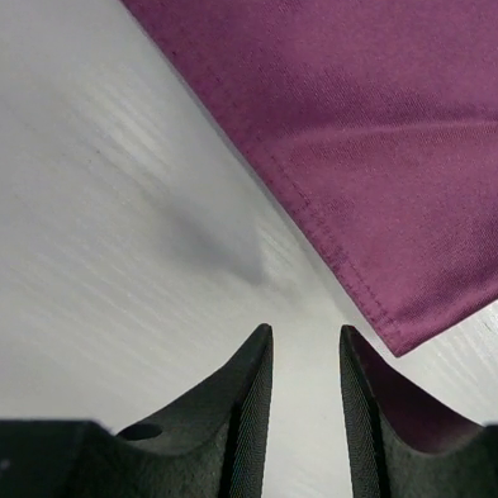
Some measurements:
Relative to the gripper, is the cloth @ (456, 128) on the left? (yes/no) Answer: No
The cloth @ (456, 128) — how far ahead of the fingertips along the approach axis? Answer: ~0.040 m
